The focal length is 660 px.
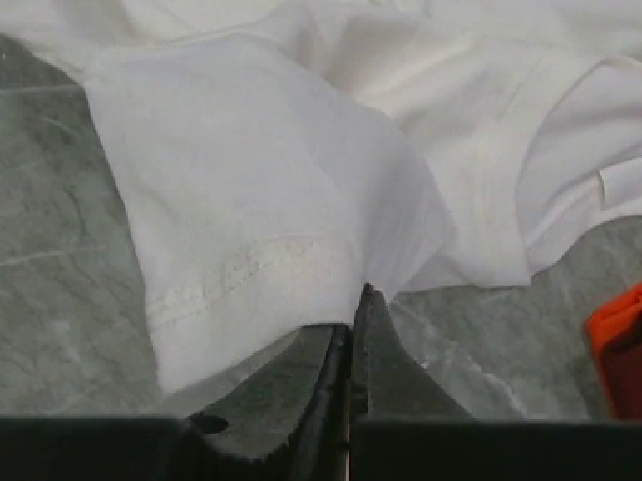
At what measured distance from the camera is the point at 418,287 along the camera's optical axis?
34.7cm

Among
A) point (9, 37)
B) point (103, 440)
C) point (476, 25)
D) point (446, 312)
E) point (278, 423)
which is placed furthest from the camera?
point (446, 312)

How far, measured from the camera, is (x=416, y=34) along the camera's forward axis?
0.331 m

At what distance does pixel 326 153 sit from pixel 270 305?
51mm

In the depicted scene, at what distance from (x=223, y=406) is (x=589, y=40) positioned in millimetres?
342

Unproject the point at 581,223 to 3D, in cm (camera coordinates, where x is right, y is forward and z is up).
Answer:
(14.9, 36.2, 0.9)

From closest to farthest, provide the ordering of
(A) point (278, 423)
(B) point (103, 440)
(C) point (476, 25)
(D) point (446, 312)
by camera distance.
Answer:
(B) point (103, 440) < (A) point (278, 423) < (C) point (476, 25) < (D) point (446, 312)

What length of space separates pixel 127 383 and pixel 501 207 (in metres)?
0.211

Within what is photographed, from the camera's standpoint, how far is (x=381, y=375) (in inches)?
3.67

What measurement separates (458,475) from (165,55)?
0.582 feet

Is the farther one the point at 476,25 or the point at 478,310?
the point at 478,310

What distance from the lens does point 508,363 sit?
36.8 centimetres

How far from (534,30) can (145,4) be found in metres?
0.200

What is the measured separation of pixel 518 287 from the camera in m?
0.364

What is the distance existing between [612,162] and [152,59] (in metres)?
0.281

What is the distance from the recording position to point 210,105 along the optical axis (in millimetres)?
176

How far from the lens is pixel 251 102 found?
17.6cm

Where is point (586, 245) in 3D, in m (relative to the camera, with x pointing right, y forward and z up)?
(0.155, 0.370, -0.003)

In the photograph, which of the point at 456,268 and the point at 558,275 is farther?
the point at 558,275

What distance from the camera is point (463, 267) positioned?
344 mm

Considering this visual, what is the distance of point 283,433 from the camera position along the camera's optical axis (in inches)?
2.81

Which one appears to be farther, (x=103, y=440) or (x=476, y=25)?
(x=476, y=25)

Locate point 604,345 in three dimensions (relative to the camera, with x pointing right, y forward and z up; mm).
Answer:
(159, 354, -59)
